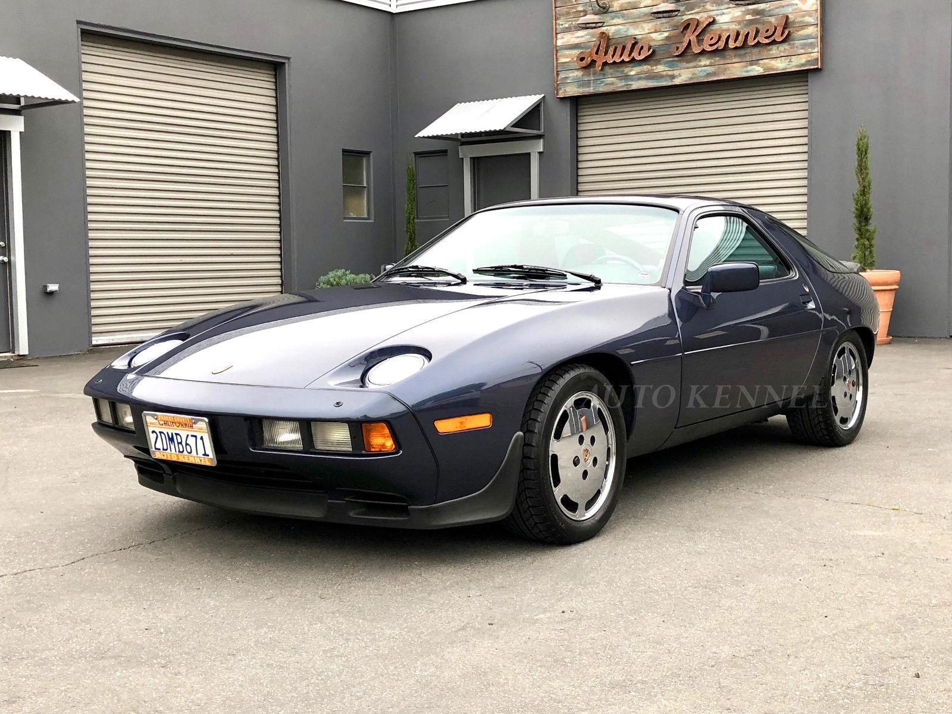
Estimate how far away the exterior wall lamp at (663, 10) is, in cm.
1328.1
